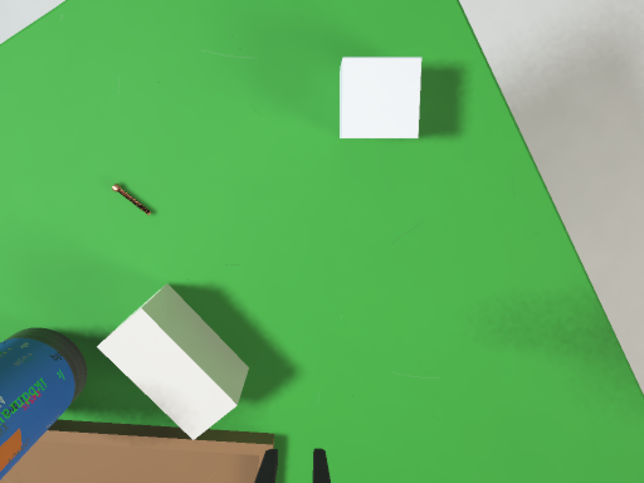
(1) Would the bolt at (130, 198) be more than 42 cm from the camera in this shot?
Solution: Nope
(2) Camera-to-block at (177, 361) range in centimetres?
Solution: About 23.9 cm
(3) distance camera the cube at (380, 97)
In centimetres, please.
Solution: About 21.6 cm
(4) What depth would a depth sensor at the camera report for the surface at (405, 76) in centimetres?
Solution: About 21.4 cm
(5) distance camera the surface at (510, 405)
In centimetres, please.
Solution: About 29.0 cm
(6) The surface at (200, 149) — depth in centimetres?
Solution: About 25.6 cm
